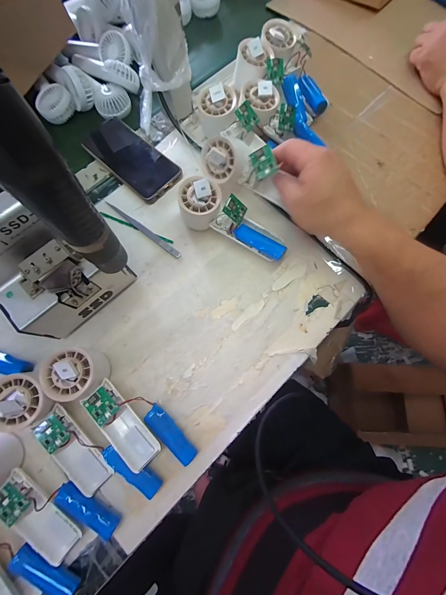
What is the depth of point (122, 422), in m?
0.263
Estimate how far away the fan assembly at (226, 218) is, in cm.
35.0
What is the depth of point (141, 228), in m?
0.380
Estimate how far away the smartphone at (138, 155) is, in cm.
40.3
